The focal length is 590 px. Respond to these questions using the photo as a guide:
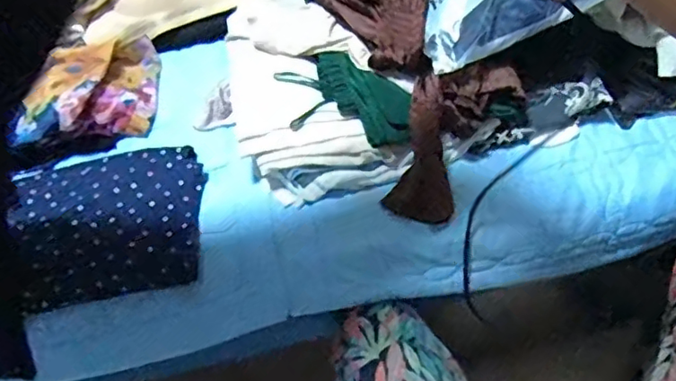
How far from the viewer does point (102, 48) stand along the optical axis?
0.773 m

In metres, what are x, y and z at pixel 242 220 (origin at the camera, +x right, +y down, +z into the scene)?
(-0.104, 0.033, 0.666)

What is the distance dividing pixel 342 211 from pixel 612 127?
1.092 ft

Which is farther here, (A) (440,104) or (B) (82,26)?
(B) (82,26)

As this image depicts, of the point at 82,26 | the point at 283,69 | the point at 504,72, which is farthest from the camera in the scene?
the point at 82,26

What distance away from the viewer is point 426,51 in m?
0.612

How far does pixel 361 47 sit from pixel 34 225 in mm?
398

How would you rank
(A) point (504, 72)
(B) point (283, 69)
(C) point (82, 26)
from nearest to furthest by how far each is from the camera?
1. (A) point (504, 72)
2. (B) point (283, 69)
3. (C) point (82, 26)

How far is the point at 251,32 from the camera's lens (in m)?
0.723

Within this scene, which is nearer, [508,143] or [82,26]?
[508,143]

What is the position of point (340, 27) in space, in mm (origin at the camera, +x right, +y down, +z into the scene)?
(4, -196, 696)

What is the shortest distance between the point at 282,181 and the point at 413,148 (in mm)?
153

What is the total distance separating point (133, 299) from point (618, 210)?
52.9 centimetres

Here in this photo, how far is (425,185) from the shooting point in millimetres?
629

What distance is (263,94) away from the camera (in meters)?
0.694

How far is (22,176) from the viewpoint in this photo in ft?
2.372

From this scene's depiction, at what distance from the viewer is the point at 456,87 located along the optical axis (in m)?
0.613

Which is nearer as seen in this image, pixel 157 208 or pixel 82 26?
pixel 157 208

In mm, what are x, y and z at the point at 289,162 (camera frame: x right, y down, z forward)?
(-52, -32, 656)

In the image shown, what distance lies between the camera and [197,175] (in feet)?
2.247

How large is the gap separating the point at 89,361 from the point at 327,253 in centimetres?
26.5

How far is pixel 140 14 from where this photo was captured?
82.7cm

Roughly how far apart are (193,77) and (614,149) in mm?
537
